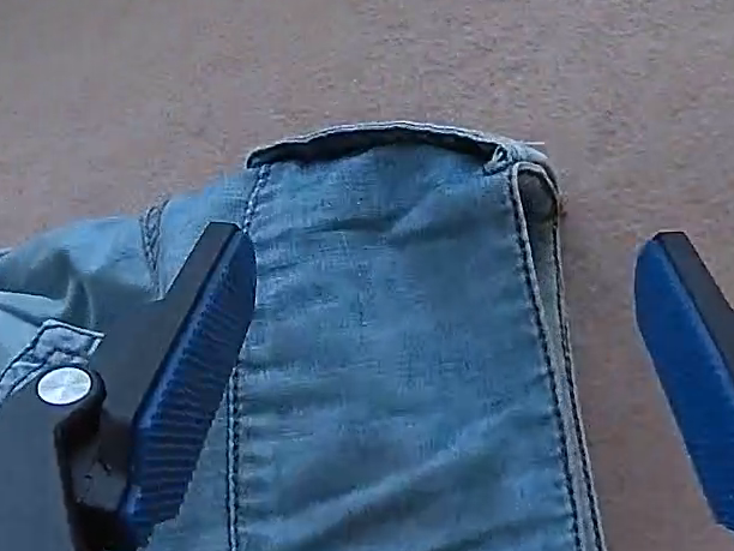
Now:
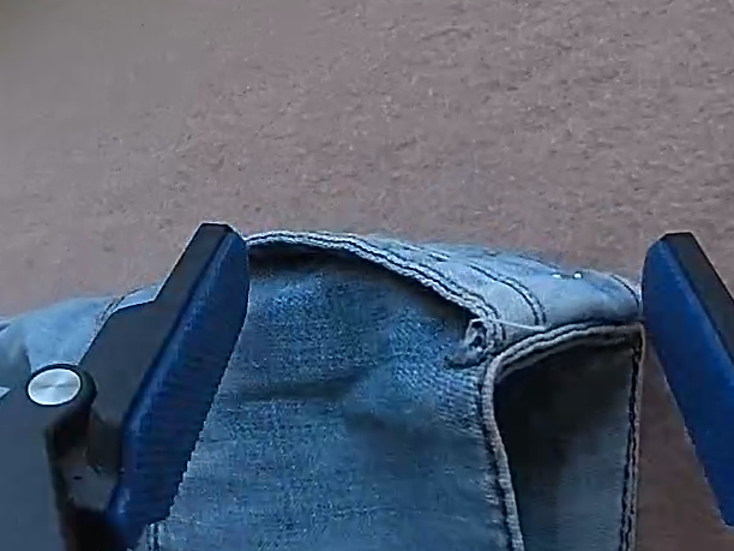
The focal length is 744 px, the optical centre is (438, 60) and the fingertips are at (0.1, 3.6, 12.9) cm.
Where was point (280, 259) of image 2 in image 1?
[326, 155]
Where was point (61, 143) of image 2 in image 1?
[27, 122]
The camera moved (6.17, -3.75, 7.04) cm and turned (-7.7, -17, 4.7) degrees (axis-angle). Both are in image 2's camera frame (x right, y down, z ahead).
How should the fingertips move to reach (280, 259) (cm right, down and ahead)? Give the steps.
Match in image 1: (326, 155)
Lens distortion: small
With the camera's turn undone = (326, 155) rotated by (7.7, 17, -4.7) degrees = (552, 54)
Parallax in x = 552 - 280 = 272 px
Pixels from centre = 552 - 438 = 114 px
Depth = (focal length * move right - pixels from centre * move ahead) / parallax = (744 * 6.17 - 114 * 7.04) / 272 = (4590.48 - 802.56) / 272 = 3787.92 / 272 = 13.9 cm
Right of the camera ~ -3.1 cm
Down from the camera ~ 3.9 cm
Offset = (right, down, depth) - fingertips = (-3.1, 3.9, 13.9) - (0.1, 3.6, 12.9) = (-3.2, 0.3, 1.0) cm
Between the fingers? maybe
